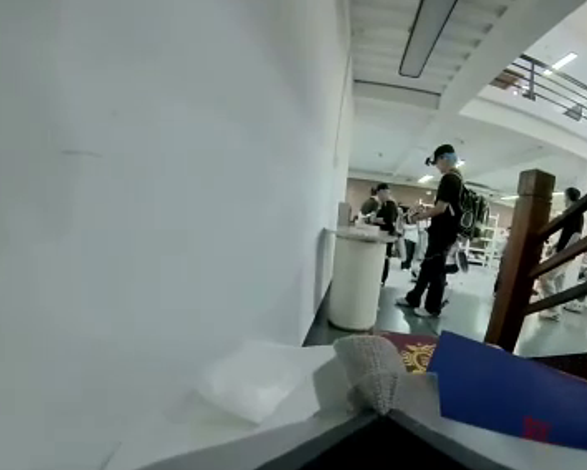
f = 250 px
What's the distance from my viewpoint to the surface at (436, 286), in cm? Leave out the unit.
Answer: 225.4
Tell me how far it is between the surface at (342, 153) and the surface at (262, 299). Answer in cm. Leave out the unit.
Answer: 244.4
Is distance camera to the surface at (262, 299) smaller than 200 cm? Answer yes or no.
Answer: Yes
